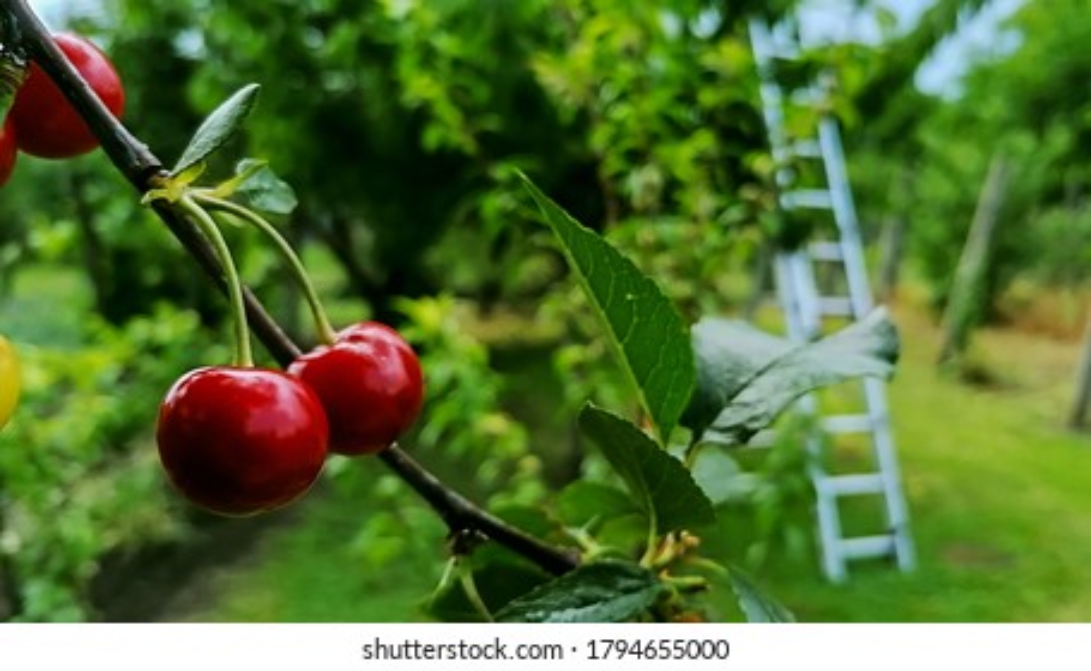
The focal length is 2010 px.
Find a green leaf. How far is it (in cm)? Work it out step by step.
Position in the image: (629, 315)
Opposite edges: (523, 176), (684, 408)
Span in pixels = √((684 - 523)² + (408 - 176)²) = 282 px
True span ≈ 4.3 cm
Distance = focal length · true span / span in pixels = 2010 · 4.3 / 282 = 30.6 cm
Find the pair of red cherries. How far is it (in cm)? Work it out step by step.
Position in the image: (286, 420)
Opposite edges: (164, 466), (418, 367)
Span in pixels = √((418 - 164)² + (466 - 367)²) = 273 px
True span ≈ 4.0 cm
Distance = focal length · true span / span in pixels = 2010 · 4.0 / 273 = 29.5 cm
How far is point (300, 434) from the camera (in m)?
0.295
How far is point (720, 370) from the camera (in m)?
0.321
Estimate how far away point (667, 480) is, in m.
0.310
